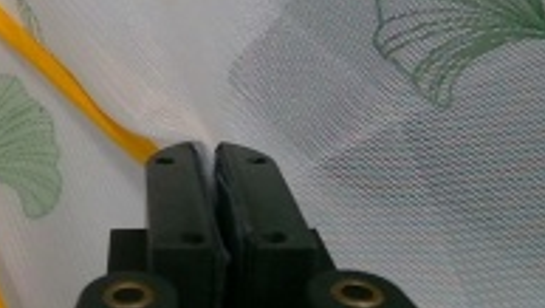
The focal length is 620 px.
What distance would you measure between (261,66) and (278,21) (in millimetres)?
21

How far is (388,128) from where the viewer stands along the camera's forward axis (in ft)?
0.661

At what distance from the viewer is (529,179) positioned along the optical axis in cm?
20.8

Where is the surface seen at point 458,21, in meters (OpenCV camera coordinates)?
(0.065, -0.047, 0.235)

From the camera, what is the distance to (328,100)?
0.200 m

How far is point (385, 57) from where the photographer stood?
0.216 m

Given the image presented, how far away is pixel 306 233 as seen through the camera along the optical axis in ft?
0.271

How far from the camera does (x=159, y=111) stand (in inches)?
6.87

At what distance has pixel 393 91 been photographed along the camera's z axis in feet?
0.688

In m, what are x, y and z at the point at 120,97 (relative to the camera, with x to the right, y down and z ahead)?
(-0.044, -0.016, 0.174)

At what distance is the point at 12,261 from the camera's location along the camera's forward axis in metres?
0.145

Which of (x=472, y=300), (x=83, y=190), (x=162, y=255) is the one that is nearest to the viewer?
(x=162, y=255)

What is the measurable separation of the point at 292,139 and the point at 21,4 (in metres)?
0.094

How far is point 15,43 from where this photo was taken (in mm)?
175

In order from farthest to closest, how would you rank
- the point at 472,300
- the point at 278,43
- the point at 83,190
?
the point at 278,43
the point at 472,300
the point at 83,190

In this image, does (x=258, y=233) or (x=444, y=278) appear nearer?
(x=258, y=233)

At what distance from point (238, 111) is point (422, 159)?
0.058 meters

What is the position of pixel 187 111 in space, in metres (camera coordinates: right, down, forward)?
(-0.025, -0.012, 0.179)

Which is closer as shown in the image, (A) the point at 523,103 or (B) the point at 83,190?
(B) the point at 83,190

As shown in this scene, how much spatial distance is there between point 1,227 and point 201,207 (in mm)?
85

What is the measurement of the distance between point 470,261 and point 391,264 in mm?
24

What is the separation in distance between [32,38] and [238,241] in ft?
0.415

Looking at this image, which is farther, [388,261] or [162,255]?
[388,261]
